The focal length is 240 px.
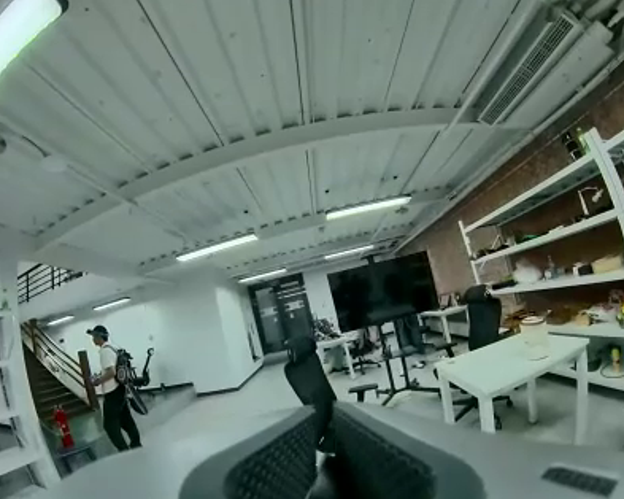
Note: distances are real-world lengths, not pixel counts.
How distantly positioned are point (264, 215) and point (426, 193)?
2.986m

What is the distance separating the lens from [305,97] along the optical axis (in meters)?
1.859

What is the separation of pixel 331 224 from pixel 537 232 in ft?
11.508

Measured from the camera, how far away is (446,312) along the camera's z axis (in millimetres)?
4014

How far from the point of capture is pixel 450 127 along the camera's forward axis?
2.154 metres

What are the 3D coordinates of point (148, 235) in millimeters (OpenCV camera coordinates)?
(-2467, -266, 3313)

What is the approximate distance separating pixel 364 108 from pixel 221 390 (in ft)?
18.631

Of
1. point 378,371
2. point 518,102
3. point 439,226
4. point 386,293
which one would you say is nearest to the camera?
point 518,102

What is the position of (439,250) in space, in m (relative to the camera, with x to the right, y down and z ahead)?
(2.901, -0.043, 5.110)

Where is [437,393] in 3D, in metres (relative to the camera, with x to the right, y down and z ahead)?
(1.544, 1.733, 2.387)

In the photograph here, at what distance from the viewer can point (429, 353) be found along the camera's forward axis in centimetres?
404.0

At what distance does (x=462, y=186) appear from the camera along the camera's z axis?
146.38 inches

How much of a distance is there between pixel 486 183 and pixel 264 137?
10.735 feet

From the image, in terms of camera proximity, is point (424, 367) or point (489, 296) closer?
point (489, 296)

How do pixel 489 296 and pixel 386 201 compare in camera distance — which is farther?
pixel 386 201

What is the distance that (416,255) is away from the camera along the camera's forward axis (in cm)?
282.9

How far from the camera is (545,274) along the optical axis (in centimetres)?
201.7

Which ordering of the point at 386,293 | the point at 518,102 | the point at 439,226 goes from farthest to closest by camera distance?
the point at 439,226, the point at 386,293, the point at 518,102

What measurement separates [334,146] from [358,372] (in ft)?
12.717

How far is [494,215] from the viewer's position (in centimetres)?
237.3

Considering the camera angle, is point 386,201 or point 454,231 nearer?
point 386,201

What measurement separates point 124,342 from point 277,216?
476.7 centimetres

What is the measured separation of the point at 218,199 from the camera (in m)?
3.056
